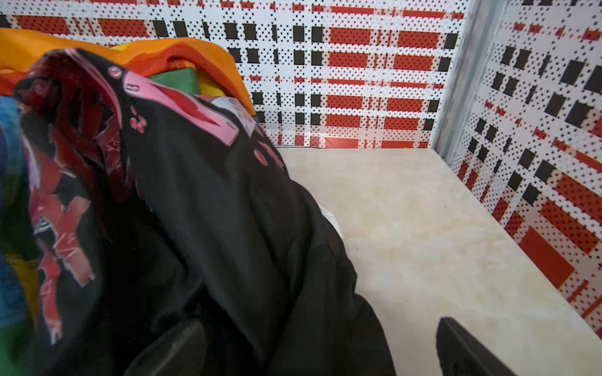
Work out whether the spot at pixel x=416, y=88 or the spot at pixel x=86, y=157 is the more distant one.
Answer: The spot at pixel x=416, y=88.
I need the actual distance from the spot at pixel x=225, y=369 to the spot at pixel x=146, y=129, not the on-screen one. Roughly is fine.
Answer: 116 mm.
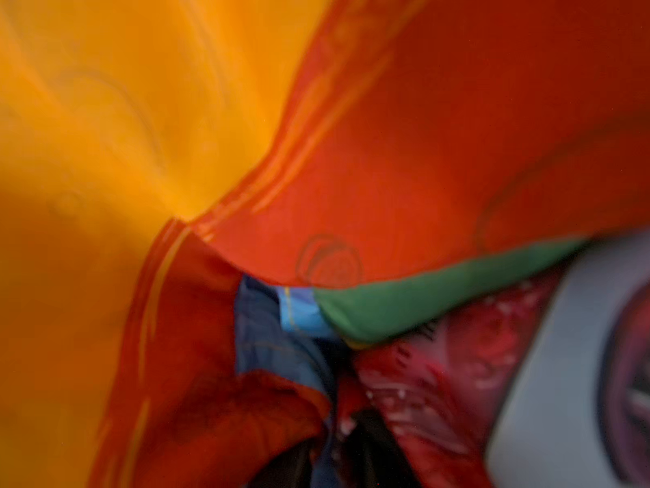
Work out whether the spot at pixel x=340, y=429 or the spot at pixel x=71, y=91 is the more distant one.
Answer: The spot at pixel x=340, y=429.
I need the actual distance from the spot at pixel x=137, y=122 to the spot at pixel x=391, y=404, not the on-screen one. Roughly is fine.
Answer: 81 mm.
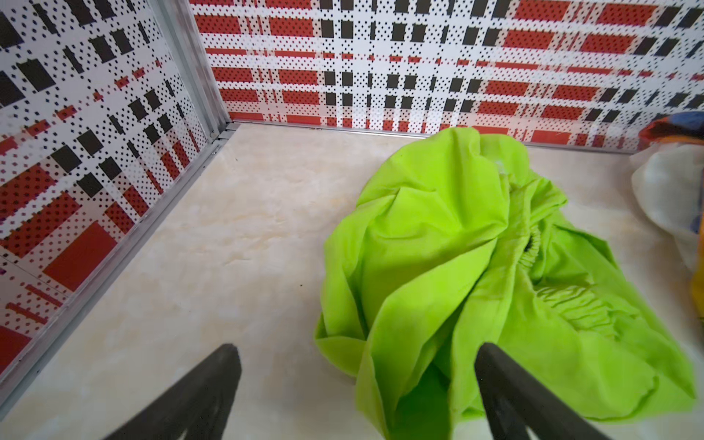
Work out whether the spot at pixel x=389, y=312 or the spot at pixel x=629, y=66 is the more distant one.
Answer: The spot at pixel x=629, y=66.
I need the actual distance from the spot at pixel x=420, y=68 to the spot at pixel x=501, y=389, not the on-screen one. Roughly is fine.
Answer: 447 mm.
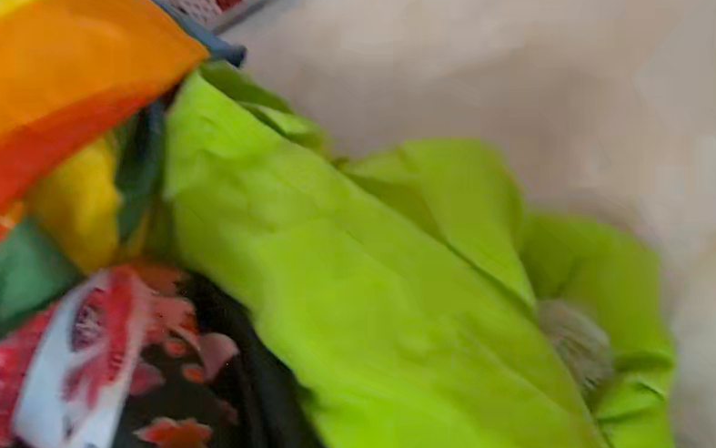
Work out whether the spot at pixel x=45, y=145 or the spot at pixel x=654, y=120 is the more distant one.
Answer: The spot at pixel x=654, y=120.
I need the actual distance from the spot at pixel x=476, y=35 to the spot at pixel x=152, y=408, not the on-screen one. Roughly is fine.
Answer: 243 mm.
